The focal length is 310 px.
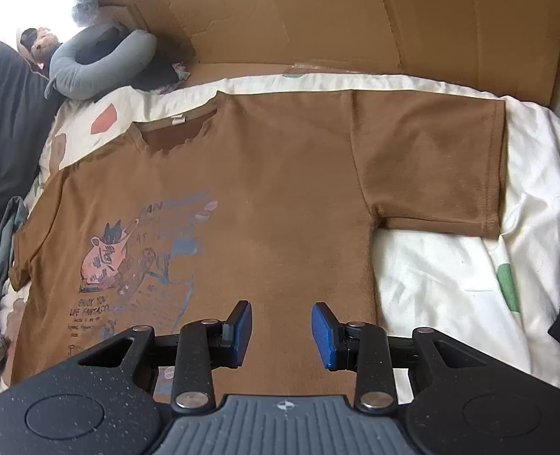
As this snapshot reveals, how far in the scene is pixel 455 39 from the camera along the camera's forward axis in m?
0.289

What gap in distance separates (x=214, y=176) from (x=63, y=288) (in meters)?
0.272

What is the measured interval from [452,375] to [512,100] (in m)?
0.377

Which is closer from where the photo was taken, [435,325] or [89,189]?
[435,325]

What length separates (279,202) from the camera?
12.52 inches

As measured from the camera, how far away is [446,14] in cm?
26.6

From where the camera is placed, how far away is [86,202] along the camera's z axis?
451 millimetres

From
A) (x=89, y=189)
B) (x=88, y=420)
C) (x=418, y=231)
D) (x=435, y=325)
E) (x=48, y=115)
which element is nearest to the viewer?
(x=88, y=420)

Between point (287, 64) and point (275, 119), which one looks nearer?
point (275, 119)

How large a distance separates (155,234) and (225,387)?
203 millimetres

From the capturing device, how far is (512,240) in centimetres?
21.5

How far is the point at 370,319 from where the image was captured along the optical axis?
225mm

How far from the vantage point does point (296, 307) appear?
0.252 m

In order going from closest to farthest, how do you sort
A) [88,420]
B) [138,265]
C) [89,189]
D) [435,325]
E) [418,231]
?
[88,420]
[435,325]
[418,231]
[138,265]
[89,189]

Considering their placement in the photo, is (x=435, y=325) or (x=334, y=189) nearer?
(x=435, y=325)

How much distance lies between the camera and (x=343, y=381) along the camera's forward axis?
0.208m

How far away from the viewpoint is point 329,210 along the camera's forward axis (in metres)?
0.291

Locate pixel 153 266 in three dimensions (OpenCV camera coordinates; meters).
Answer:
(-0.143, 0.043, 0.330)

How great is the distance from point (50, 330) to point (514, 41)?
692mm

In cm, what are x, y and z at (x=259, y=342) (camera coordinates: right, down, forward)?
(-1.8, 9.4, 24.5)

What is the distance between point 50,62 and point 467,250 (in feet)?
3.182

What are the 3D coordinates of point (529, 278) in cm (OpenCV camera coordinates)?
(20.4, 4.1, 19.4)

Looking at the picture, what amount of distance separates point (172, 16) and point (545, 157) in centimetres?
74.3
